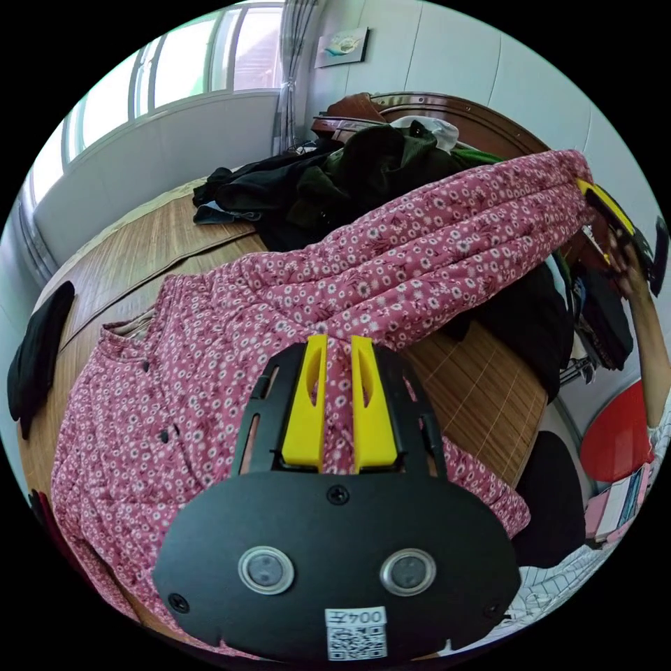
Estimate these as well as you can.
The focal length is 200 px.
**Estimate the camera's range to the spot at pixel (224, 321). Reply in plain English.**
The estimated depth of the spot at pixel (224, 321) from the camera is 24.0cm.

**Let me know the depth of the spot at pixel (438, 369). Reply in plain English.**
Relative to the camera, the spot at pixel (438, 369) sits at a depth of 27.7cm.

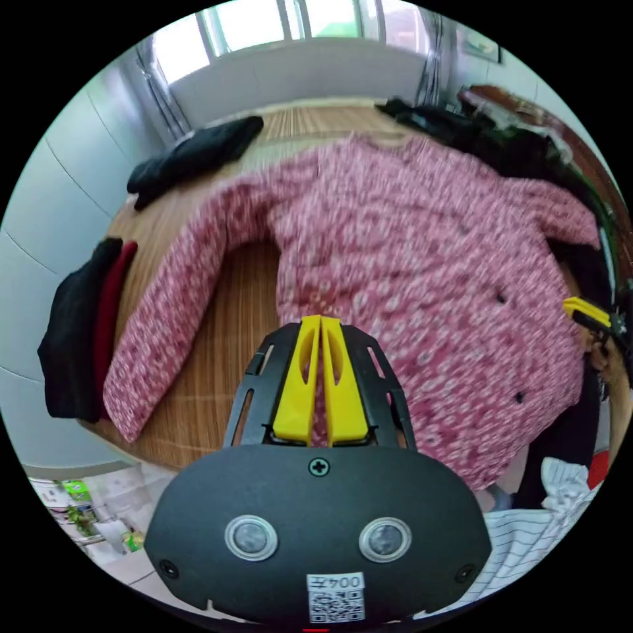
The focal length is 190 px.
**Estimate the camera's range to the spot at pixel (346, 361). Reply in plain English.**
The estimated depth of the spot at pixel (346, 361) from the camera is 8.9cm.

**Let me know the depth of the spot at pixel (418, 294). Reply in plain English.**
Relative to the camera, the spot at pixel (418, 294) sits at a depth of 18.2cm.

